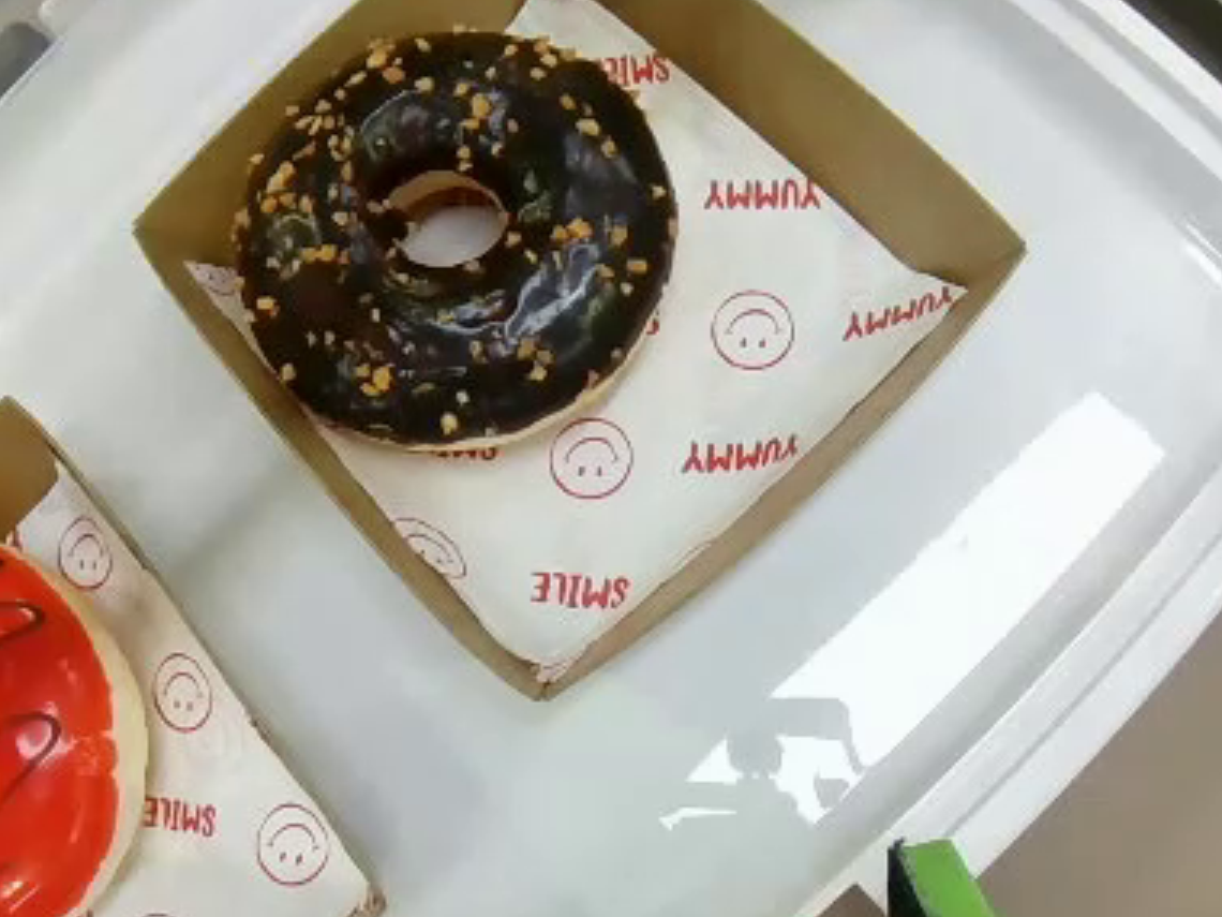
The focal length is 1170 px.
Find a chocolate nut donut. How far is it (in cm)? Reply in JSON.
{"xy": [406, 352], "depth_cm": 22.5}
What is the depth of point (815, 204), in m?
0.239
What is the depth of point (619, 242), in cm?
22.1
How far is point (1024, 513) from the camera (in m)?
0.222
